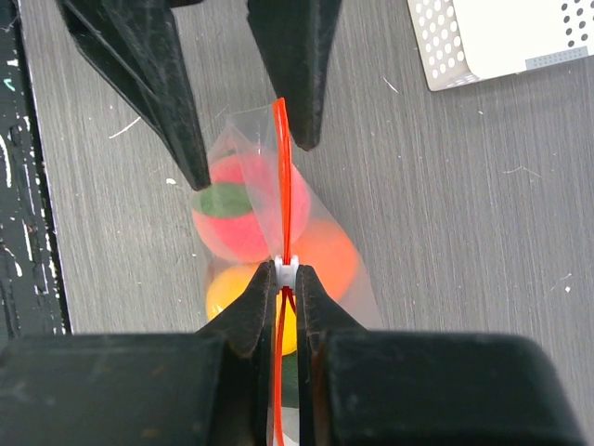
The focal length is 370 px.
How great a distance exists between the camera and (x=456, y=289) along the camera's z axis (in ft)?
1.464

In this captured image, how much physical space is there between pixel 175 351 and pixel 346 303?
0.398 m

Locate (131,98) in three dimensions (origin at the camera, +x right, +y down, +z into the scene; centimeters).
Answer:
(-6.5, -5.2, 14.6)

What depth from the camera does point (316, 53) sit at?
0.143 m

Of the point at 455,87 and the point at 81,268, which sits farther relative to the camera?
the point at 455,87

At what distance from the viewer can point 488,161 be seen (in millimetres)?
451

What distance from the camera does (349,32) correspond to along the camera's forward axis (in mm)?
411

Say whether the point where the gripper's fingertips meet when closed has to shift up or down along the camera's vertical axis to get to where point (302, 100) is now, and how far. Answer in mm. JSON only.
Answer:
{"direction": "up", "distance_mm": 73}

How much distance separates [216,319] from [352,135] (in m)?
0.360

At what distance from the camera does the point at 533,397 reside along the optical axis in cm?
3.1

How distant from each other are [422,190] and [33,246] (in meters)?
0.420

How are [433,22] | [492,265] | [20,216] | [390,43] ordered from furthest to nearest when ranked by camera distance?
[492,265] → [390,43] → [433,22] → [20,216]

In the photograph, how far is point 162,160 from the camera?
0.374 meters

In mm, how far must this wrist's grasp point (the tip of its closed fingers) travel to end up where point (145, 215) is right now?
269

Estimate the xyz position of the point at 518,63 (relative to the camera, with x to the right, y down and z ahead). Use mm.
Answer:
(225, -162, 358)

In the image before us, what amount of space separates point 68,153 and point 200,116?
135mm

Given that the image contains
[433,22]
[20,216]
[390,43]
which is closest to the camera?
[20,216]

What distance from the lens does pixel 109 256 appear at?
366 millimetres

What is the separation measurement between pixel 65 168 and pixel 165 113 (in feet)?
0.952

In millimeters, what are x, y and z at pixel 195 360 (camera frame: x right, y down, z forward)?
(-10, 13, 36)

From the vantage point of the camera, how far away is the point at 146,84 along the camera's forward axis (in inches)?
5.10

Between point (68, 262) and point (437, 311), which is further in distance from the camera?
point (437, 311)

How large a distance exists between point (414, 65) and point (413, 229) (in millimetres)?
193

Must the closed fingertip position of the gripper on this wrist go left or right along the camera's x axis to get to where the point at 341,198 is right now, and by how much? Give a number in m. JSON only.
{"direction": "right", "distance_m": 0.058}

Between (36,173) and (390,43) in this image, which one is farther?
(390,43)

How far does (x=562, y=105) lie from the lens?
1.548 feet

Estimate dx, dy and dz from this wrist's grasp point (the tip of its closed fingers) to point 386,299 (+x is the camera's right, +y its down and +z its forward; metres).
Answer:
(0.113, 0.067, 0.278)
